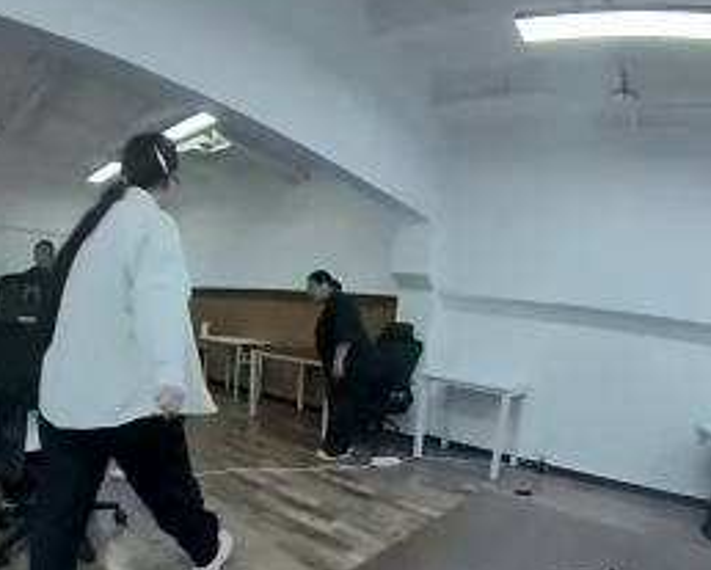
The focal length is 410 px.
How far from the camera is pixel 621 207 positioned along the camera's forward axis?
325.6cm

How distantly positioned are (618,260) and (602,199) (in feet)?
1.907

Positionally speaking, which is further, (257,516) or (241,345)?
(241,345)

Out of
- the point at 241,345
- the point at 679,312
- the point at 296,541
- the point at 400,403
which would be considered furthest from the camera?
the point at 241,345

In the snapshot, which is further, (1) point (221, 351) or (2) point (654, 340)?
(1) point (221, 351)

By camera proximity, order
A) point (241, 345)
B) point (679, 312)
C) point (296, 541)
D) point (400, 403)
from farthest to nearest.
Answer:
1. point (241, 345)
2. point (400, 403)
3. point (679, 312)
4. point (296, 541)

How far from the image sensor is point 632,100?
2.737m

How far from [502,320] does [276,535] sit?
2821mm

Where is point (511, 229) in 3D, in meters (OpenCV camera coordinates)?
(1.440, -0.575, 3.870)

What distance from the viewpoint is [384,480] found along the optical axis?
2.980 meters

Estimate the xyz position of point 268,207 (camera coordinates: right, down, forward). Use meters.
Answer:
(-1.213, -1.086, 6.189)

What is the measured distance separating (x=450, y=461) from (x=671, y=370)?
7.206ft

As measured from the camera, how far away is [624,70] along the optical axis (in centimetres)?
279.1

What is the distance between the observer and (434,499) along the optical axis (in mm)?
2634

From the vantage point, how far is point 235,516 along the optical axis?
227.0cm

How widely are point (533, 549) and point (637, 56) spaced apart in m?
3.789

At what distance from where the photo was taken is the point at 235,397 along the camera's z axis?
5632 mm

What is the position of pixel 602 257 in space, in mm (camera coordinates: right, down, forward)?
(2112, -342, 3306)

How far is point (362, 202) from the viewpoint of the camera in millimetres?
5187

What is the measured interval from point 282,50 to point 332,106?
531mm

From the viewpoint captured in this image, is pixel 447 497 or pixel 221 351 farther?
pixel 221 351

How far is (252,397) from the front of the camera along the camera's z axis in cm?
475.3

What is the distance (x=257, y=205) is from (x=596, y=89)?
182.05 inches
